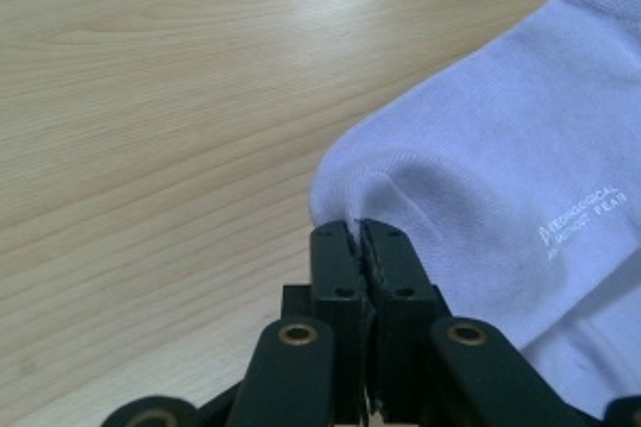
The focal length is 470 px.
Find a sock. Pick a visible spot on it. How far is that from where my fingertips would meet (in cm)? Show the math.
Where the fingertips would meet: at (348, 260), depth ≈ 11.2 cm
Sock: at (547, 153), depth ≈ 13.7 cm
Forward = object depth - fingertip depth = 13.7 - 11.2 = 2.5 cm
Right of the fingertips ≈ 6.1 cm
Down from the fingertips ≈ -3.0 cm
Straight-line distance = √(forward² + right² + down²) = √(2.5² + 6.1² + (-3.0)²) = 7.2 cm
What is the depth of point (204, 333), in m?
0.170
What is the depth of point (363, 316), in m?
0.077
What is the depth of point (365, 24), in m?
0.259
